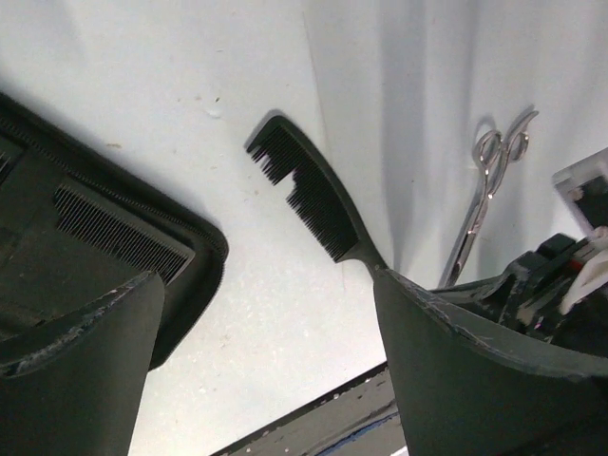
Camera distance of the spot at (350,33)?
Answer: 24.0 cm
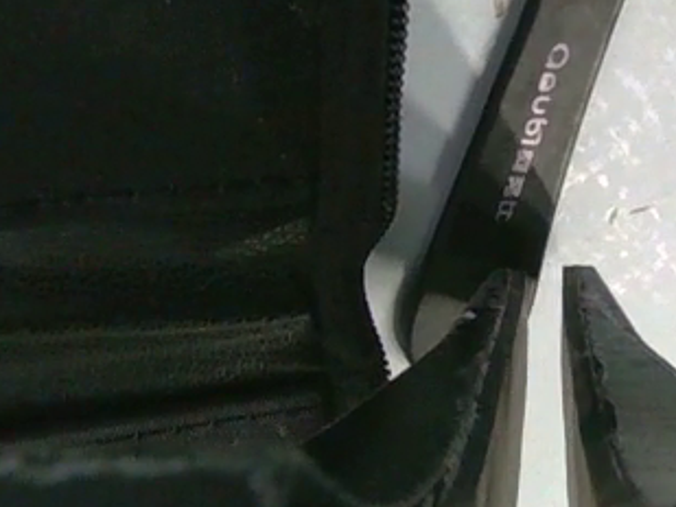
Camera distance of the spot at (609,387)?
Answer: 9.1 cm
